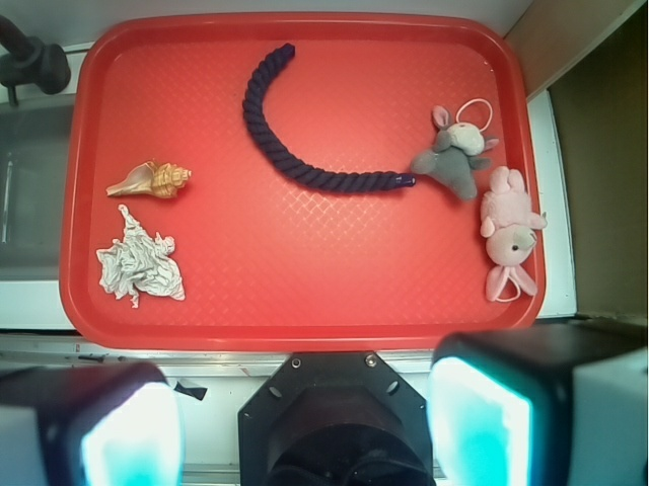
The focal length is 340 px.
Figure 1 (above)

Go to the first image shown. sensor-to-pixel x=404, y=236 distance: 30.5 centimeters
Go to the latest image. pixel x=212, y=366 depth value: 29.5 centimeters
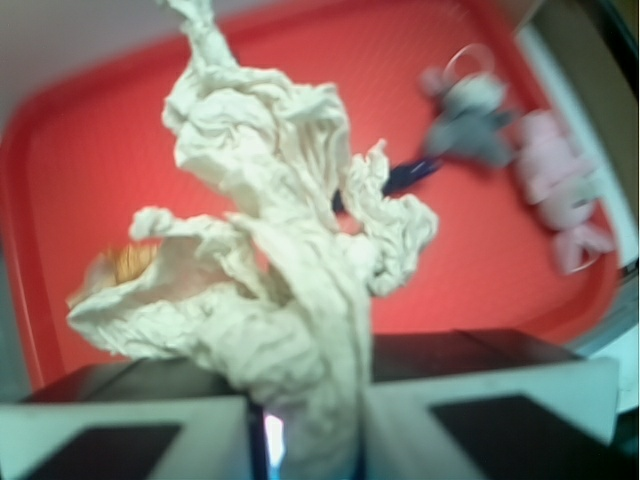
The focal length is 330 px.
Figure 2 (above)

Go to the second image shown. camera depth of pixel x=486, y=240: 24.3 centimeters
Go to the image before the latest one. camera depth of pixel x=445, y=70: 32.4 centimeters
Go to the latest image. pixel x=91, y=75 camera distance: 25.9 centimeters
